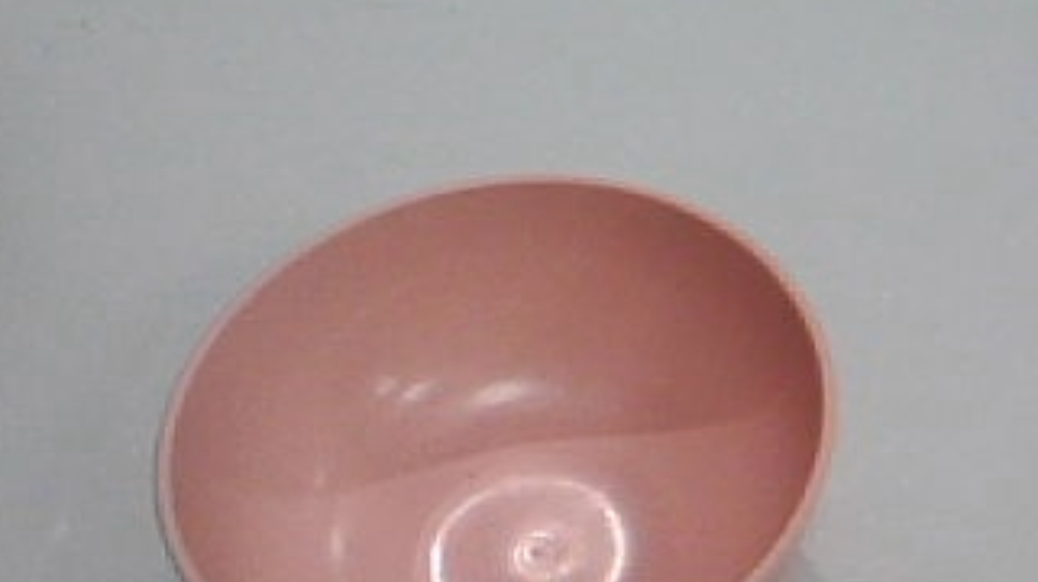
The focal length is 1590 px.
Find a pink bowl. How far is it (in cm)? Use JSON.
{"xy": [509, 402], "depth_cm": 37.3}
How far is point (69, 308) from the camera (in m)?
0.426
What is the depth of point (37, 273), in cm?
43.6
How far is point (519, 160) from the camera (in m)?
0.461
